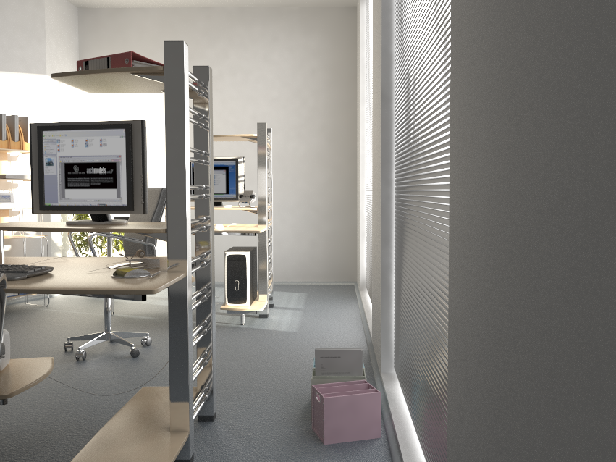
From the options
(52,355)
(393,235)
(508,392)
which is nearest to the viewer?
(508,392)

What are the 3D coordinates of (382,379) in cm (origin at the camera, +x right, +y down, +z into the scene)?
(39, 77, 331)

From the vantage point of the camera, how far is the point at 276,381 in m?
3.46

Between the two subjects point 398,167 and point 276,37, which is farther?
point 276,37

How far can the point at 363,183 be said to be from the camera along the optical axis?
616cm

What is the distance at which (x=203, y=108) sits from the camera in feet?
9.14

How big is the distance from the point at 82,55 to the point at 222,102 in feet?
5.21

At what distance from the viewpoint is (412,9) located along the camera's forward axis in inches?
100

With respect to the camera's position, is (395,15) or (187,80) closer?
(187,80)

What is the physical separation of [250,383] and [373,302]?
1037 millimetres

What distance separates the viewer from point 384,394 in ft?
10.3

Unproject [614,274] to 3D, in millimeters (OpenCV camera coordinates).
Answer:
(273, 39, 563)

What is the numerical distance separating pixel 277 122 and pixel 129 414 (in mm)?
4781

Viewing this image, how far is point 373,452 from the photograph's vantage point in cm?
252

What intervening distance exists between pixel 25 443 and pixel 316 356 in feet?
4.10

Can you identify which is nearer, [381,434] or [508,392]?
[508,392]

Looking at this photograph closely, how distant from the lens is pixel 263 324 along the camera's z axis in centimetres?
496

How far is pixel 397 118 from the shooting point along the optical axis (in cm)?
335

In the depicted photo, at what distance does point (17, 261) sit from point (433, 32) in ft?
6.29

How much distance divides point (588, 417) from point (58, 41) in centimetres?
682

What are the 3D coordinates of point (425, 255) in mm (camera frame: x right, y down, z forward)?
(410, 85, 2234)

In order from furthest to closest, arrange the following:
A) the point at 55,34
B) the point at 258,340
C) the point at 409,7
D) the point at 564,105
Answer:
the point at 55,34
the point at 258,340
the point at 409,7
the point at 564,105

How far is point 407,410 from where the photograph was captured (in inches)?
112
